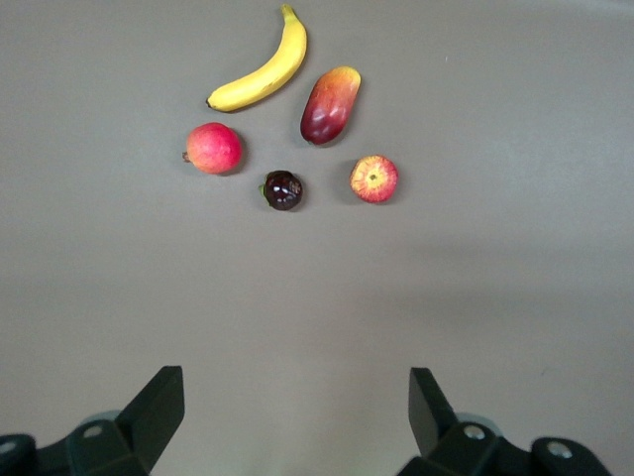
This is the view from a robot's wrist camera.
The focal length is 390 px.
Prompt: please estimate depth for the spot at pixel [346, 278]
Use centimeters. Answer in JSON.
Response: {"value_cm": 63.3}

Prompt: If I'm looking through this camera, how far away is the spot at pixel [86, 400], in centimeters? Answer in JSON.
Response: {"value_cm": 68.7}

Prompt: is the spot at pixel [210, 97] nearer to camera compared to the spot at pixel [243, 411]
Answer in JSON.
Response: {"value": true}

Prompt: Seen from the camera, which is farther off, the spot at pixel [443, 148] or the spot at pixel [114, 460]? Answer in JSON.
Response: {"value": "spot at pixel [443, 148]"}

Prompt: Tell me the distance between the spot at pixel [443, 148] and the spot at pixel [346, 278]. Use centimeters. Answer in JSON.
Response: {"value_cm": 25.6}

